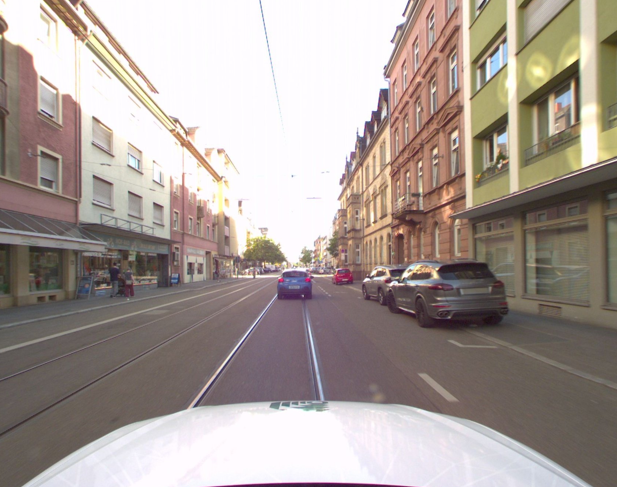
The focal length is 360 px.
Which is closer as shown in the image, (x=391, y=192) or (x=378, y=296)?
(x=378, y=296)

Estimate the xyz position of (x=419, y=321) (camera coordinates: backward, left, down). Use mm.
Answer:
(-9229, -2842, 1986)

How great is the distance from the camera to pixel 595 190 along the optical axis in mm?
8636

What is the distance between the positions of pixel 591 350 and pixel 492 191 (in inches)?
305

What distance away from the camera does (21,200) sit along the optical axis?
13972mm

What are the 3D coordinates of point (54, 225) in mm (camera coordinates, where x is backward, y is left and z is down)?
(-15138, 11075, -764)

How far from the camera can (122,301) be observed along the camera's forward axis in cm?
1632

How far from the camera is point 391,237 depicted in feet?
86.6

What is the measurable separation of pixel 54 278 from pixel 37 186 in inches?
181

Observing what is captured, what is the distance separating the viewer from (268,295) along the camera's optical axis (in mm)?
19658

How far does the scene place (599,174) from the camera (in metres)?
7.92

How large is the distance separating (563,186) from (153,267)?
1134 inches

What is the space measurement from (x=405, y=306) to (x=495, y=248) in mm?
5282

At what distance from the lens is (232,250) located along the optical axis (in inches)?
2149

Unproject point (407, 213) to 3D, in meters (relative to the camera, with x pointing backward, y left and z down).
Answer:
(-19.67, -5.28, -1.54)

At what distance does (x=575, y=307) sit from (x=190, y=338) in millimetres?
9349

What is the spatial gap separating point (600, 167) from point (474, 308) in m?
3.62

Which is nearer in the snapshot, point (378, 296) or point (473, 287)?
point (473, 287)

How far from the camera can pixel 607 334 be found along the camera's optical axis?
23.8ft

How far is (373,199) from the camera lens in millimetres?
33176

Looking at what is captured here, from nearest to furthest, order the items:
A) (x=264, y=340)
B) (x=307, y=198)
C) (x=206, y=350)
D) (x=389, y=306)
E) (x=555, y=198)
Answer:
(x=206, y=350), (x=264, y=340), (x=555, y=198), (x=389, y=306), (x=307, y=198)

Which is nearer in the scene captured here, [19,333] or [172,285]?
[19,333]

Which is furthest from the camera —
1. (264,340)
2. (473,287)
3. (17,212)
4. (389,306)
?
(17,212)
